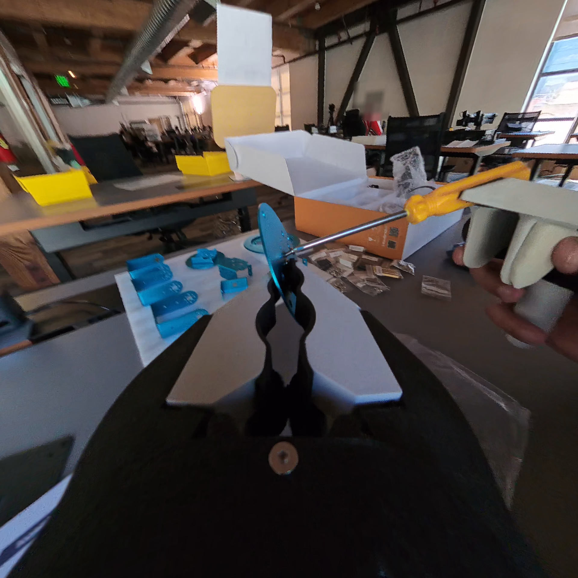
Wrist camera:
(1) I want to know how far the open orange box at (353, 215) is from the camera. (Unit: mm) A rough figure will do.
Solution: 493
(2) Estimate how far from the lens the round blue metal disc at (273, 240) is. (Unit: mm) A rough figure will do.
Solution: 129
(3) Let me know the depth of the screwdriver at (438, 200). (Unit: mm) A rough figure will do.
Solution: 142
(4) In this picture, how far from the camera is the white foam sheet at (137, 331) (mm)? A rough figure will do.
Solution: 336
